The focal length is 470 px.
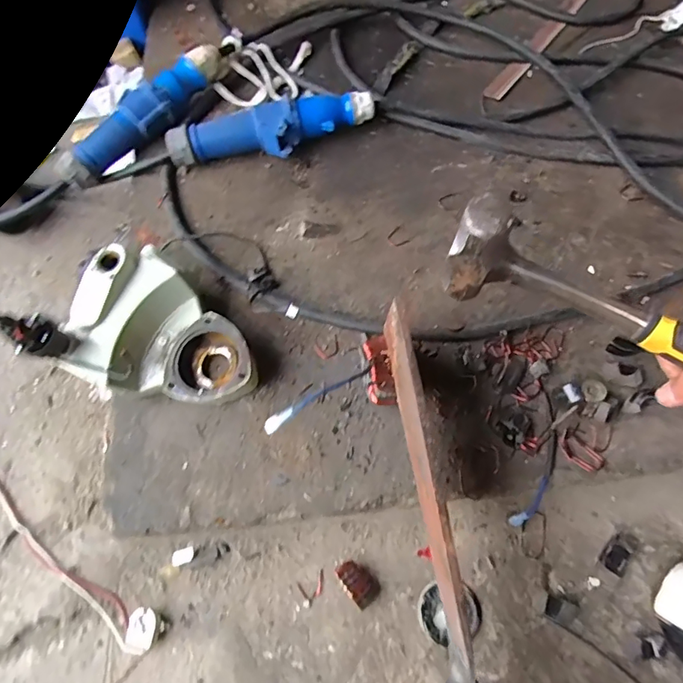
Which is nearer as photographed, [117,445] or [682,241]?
[117,445]

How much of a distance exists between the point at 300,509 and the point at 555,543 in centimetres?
23.5

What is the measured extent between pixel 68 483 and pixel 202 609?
0.183 m

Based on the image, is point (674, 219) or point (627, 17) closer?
point (674, 219)

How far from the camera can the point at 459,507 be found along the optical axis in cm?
44.1

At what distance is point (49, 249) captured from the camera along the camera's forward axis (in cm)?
61.2

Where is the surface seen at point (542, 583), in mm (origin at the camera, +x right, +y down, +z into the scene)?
(178, 214, 418)

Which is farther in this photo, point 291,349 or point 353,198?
point 353,198

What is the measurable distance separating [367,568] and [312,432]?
0.434 ft

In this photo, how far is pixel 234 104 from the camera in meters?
0.614

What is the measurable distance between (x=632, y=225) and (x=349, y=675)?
524 mm

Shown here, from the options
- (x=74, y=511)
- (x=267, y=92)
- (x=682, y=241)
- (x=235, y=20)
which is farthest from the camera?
(x=235, y=20)

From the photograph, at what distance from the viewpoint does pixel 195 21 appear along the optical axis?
712mm

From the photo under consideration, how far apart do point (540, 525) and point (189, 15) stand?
0.833 m

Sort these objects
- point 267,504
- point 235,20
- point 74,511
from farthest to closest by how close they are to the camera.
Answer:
point 235,20, point 74,511, point 267,504

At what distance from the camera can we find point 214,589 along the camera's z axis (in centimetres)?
42.6

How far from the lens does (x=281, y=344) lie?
1.542 feet

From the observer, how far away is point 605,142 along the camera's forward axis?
1.741 feet

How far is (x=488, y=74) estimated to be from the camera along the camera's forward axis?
631 mm

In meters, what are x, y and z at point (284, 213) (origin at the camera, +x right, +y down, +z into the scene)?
(-0.065, -0.147, 0.542)

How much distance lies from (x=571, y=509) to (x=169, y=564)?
37.6cm

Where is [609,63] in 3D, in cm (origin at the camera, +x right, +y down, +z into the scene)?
(34.6, -35.9, 60.9)

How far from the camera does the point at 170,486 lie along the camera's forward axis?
41.6cm
